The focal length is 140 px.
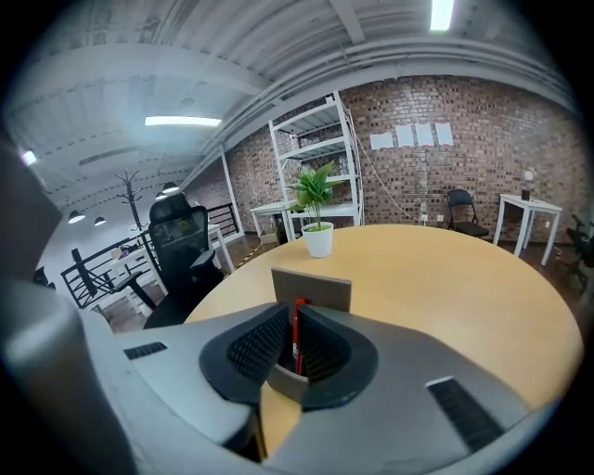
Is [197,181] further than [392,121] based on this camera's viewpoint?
Yes

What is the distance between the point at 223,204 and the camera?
3.671 m

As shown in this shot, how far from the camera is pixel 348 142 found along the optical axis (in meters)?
1.199

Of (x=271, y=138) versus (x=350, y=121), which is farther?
(x=271, y=138)

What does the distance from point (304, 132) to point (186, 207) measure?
6.359 feet

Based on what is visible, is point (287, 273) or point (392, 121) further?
point (392, 121)

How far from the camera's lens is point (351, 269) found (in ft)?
1.133

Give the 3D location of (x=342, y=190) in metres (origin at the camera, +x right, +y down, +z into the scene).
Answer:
(0.693, -0.677, 1.931)

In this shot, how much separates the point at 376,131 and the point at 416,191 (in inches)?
36.44

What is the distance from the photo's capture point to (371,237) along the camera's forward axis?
502mm

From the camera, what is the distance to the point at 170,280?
2.594 feet

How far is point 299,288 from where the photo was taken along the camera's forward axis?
0.389ft

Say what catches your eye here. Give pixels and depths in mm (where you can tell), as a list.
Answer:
- plant pot [317, 238]: 431 mm
- round table [445, 278]
- red marker [296, 326]
- grey pen holder [312, 288]: 114 mm

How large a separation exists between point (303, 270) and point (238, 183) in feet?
11.383

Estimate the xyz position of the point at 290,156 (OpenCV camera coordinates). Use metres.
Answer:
(-0.059, -1.052, 1.676)

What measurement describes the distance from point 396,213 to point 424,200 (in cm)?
40.6

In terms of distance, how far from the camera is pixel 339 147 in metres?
1.541

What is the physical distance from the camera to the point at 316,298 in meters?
0.114
